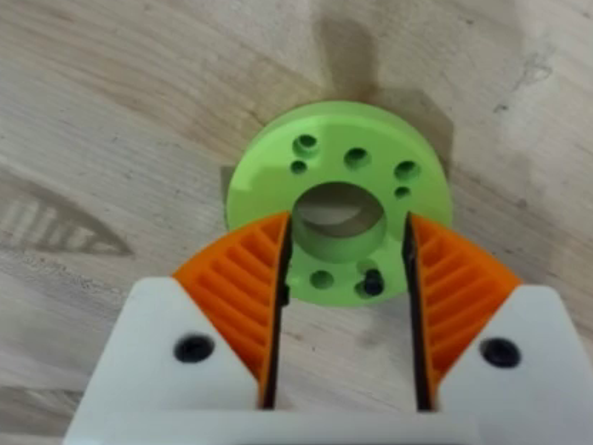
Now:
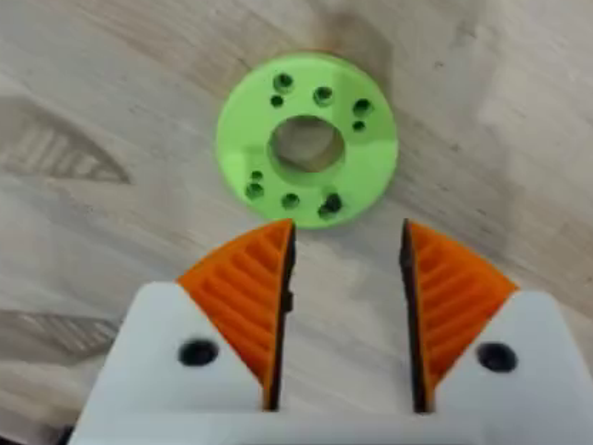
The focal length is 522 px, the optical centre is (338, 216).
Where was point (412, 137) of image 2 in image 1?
[467, 194]
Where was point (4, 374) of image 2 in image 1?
out of view
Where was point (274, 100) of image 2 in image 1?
[295, 165]
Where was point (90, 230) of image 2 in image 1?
[92, 305]
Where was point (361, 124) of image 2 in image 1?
[405, 190]
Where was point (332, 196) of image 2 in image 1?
[371, 272]
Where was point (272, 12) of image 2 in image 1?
[288, 54]
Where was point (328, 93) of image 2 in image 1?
[362, 153]
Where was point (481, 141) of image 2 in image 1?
[554, 196]
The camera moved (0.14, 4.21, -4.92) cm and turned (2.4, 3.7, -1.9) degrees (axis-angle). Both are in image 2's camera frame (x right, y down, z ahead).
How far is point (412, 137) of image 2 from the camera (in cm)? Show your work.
Same point in image 1: (467, 194)
Lens distortion: small
Without the rotation = (467, 194) rotated by (-2.4, -3.7, 1.9) degrees = (432, 220)
Disparity in y = 220 - 137 = 83 px
Pixels from centre = 220 - 216 = 4 px
Depth = (focal length * move down - pixels from centre * move ahead) / disparity = (522 * 4.21 - 4 * (-4.92)) / 83 = (2197.62 - (-19.68)) / 83 = 2217.3 / 83 = 26.7 cm
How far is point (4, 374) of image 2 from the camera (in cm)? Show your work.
Same point in image 1: out of view, so can't triangulate
Depth by eye ≈ 35.2 cm
